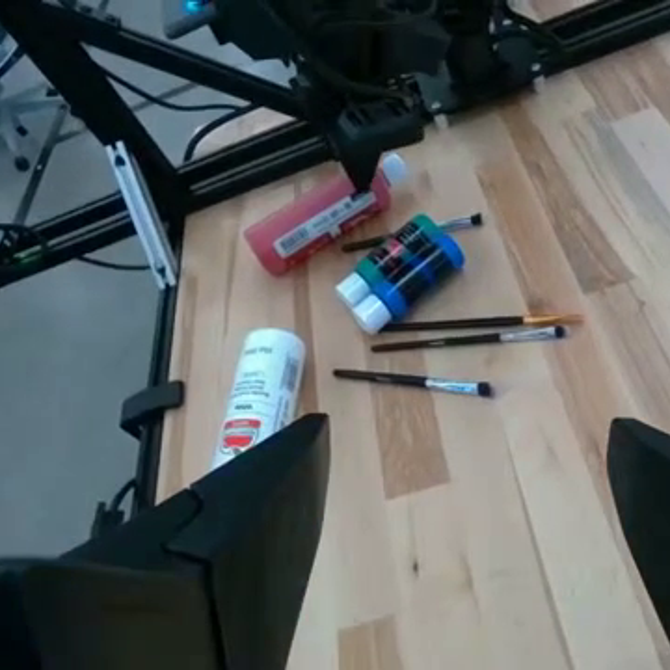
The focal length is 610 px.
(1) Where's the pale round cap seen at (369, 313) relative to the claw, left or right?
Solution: Left, I think.
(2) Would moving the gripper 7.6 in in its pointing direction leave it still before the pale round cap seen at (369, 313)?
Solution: Yes
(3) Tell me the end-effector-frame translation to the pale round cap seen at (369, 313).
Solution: Move the gripper 1.8 in to the left, 3.7 in down and 14.2 in forward.
